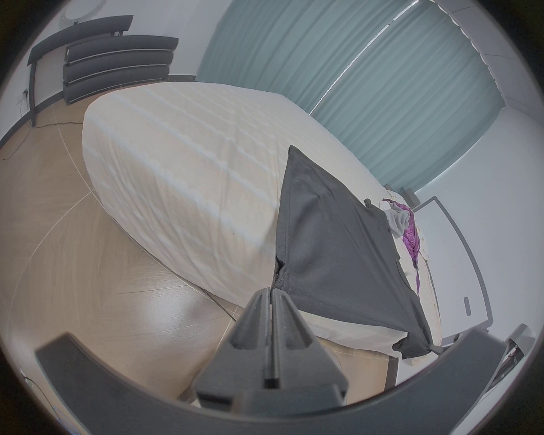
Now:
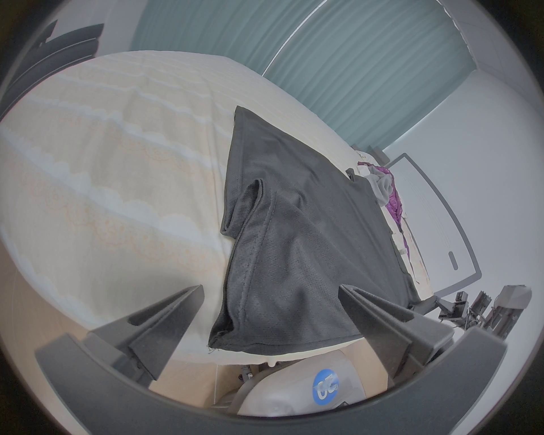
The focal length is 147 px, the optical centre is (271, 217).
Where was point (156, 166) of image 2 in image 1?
[253, 169]
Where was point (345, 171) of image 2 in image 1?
[363, 200]
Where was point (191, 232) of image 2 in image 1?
[266, 197]
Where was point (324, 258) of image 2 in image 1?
[323, 229]
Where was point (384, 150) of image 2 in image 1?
[416, 193]
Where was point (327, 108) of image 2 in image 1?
[364, 147]
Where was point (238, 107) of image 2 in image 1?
[291, 146]
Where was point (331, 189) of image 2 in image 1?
[342, 206]
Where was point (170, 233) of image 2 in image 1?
[259, 194]
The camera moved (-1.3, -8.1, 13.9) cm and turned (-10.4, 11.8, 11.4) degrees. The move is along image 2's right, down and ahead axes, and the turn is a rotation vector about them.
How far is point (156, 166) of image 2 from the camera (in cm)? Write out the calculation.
Same point in image 1: (253, 169)
Lens distortion: too large to triangulate
Depth ≈ 9.9 cm
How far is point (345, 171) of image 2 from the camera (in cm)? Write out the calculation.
Same point in image 1: (363, 200)
Lens distortion: too large to triangulate
Depth ≈ 46.4 cm
